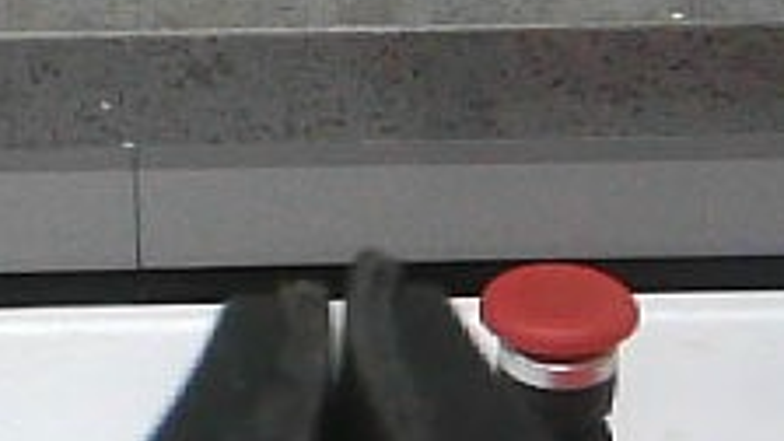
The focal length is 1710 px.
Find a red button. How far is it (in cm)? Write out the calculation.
Position in the image: (558, 313)
Edge pixels: (484, 311), (635, 311)
Span in the image = 635 − 484 = 151 px
Physical span ≈ 3.6 cm
Distance from the camera = focal length × physical span / span in the image = 1710 × 3.6 / 151 = 40.8 cm
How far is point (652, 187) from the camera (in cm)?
58.0
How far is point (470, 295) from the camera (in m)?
0.587
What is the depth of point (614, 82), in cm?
56.1
